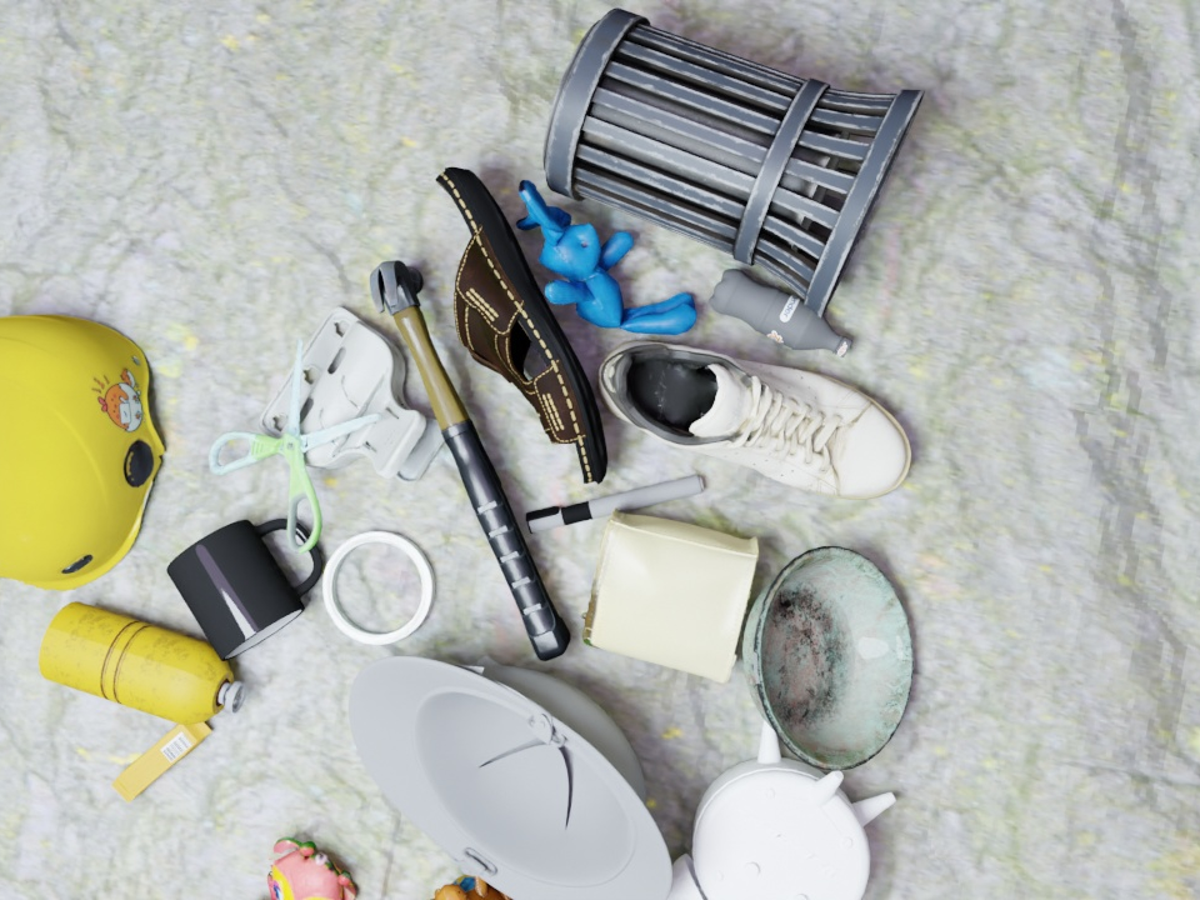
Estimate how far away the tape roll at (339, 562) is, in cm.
94.1
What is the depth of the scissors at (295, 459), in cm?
91.0
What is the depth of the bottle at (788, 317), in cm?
87.5
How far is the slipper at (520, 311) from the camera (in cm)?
87.9
